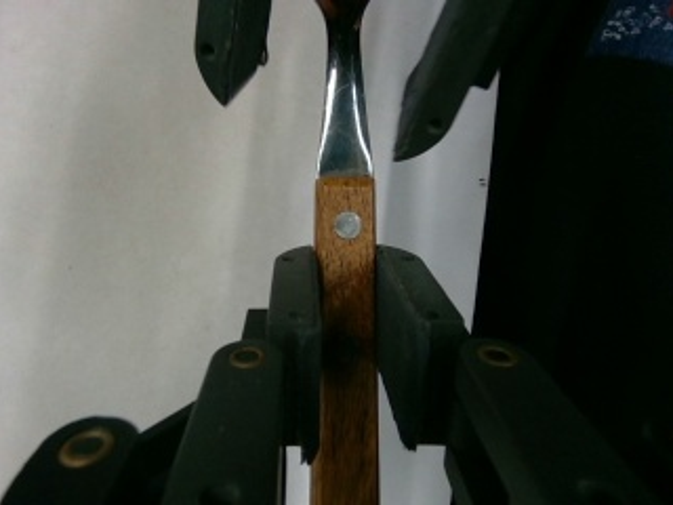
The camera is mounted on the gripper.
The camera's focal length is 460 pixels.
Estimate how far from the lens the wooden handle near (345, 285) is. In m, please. 0.086 m
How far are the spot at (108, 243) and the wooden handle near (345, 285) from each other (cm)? 11.4 cm
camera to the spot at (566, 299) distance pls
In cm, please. 17.5 cm
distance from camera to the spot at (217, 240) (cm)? 16.0 cm
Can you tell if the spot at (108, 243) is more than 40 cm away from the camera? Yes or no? no
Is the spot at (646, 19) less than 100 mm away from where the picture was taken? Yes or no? no
